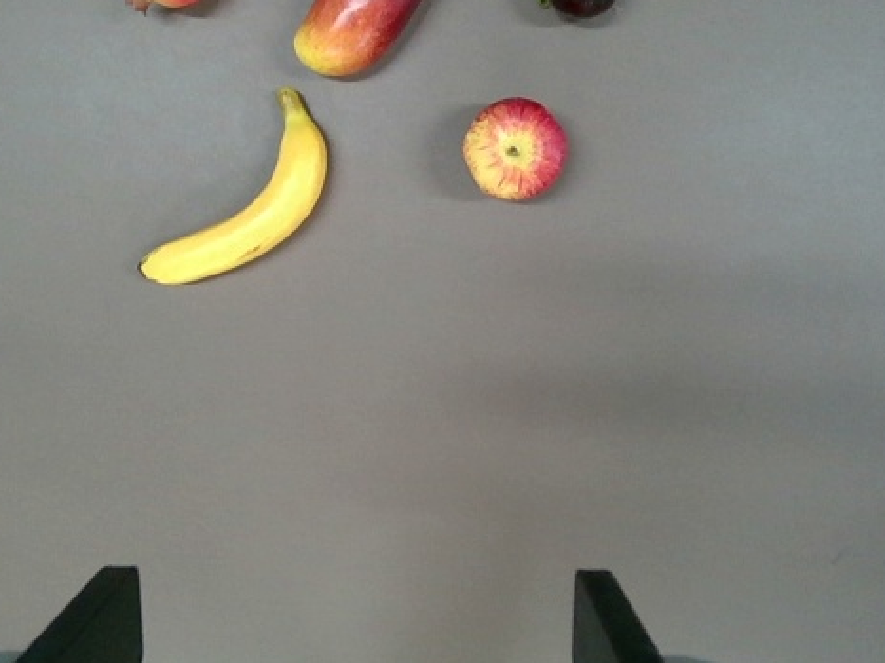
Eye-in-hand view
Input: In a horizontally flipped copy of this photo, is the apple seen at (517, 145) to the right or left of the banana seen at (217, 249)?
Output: left
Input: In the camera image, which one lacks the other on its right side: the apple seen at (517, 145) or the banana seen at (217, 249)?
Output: the apple
